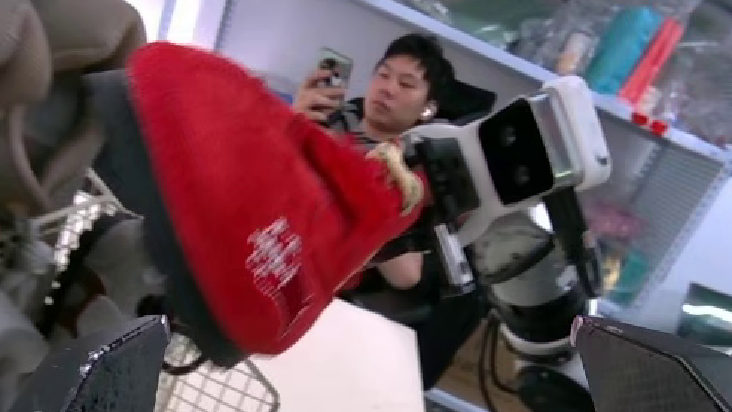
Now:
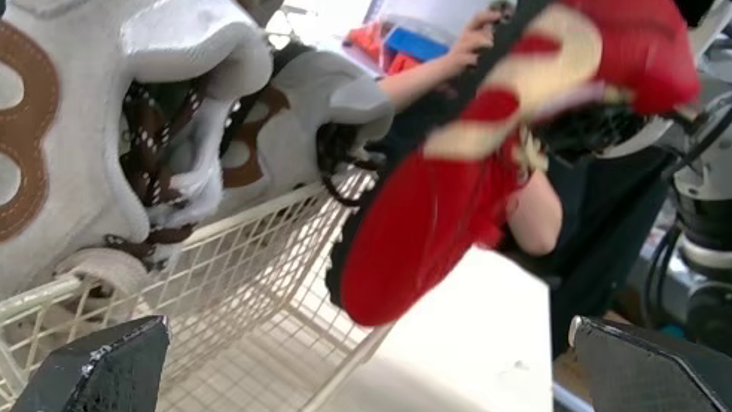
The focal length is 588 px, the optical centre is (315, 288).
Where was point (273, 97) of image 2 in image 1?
[87, 279]
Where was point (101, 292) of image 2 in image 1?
out of view
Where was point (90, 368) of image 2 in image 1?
on the gripper
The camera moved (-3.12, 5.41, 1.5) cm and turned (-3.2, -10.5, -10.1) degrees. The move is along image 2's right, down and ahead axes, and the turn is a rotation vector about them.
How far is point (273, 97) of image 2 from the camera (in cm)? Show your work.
In image 1: (87, 279)
Lens distortion: small
With the camera's turn undone = (87, 279) rotated by (3.2, 10.5, 10.1) degrees = (210, 219)
Parallax in y = 219 - 97 = 122 px
Pixels from centre = 219 - 288 = -69 px
Depth = (focal length * move down - pixels from centre * move ahead) / parallax = (588 * 5.41 - (-69) * 1.5) / 122 = (3181.08 - (-103.5)) / 122 = 3284.58 / 122 = 26.9 cm
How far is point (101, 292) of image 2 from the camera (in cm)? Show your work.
In image 1: out of view, so can't triangulate
Depth by eye ≈ 15.9 cm
